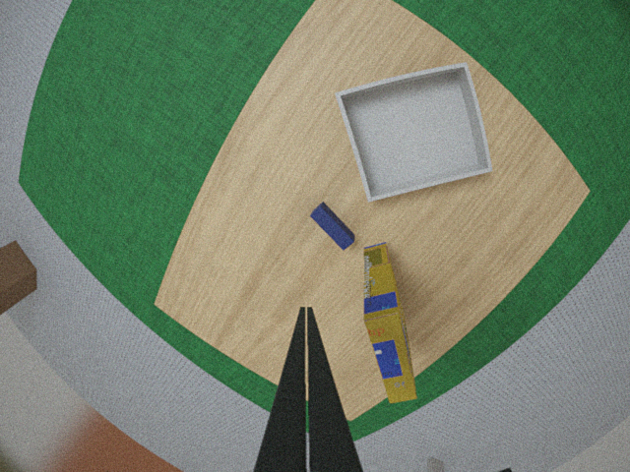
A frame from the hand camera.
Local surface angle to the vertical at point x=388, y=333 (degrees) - 90°
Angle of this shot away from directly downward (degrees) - 23°
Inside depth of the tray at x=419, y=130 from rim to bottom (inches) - 1 inch
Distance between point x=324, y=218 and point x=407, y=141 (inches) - 5 inches
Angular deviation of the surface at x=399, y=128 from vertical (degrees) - 90°
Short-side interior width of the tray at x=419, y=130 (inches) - 4 inches
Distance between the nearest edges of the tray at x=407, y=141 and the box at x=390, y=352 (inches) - 2 inches
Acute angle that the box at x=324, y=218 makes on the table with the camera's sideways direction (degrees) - 46°
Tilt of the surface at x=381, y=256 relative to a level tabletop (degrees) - 90°
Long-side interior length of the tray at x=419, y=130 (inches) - 5 inches
